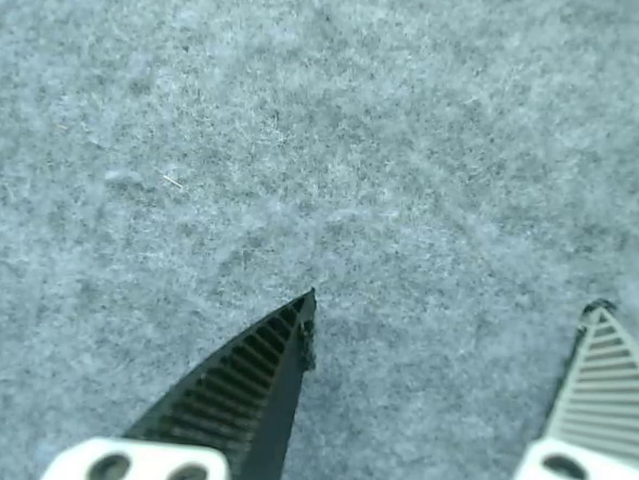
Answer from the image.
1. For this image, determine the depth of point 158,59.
The camera is separated from point 158,59 by 144 millimeters.
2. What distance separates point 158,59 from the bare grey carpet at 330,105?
The straight-line distance between point 158,59 and the bare grey carpet at 330,105 is 53 millimeters.
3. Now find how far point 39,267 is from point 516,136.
A straight line from point 516,136 to point 39,267 would be 140 millimeters long.
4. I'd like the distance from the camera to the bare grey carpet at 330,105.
From the viewpoint of this photo, the bare grey carpet at 330,105 is 137 millimeters away.
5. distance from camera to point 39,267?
Looking through the camera, point 39,267 is about 146 millimeters away.
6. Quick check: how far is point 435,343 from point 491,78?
The real-world distance between point 435,343 and point 491,78 is approximately 73 millimeters.
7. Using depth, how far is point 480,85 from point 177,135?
Straight-line distance, point 480,85 to point 177,135: 86 millimeters.
